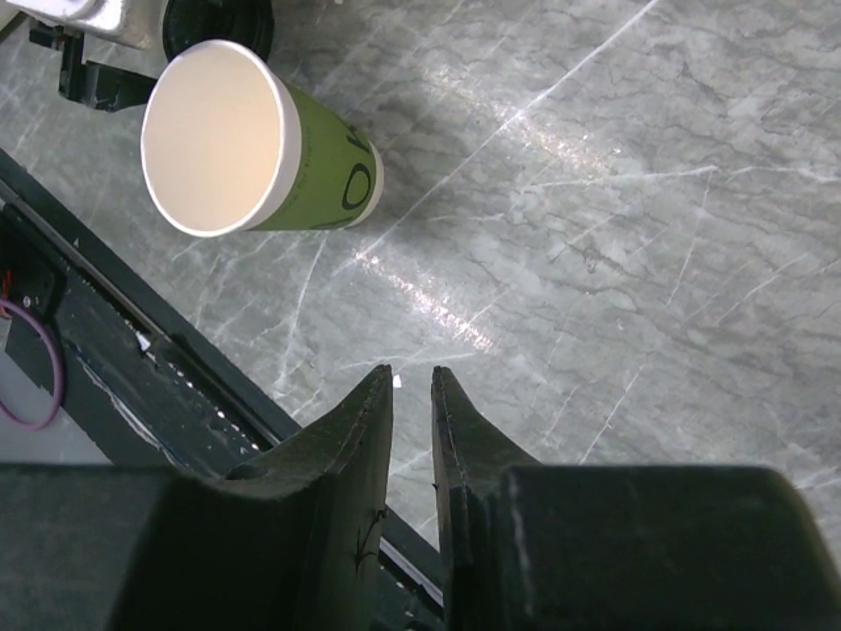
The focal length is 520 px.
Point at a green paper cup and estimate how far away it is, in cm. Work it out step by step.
Location: (243, 154)
Edge pixels: (199, 236), (303, 93)
Size in the image = √((303 - 199)² + (236 - 93)²) = 177 px
Physical size ≈ 8.1 cm
Depth = focal length × physical size / size in the image = 520 × 8.1 / 177 = 23.8 cm
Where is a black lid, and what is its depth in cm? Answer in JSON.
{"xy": [243, 23], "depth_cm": 33.6}
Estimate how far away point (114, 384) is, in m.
0.437
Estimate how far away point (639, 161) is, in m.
0.258
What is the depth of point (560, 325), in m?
0.279
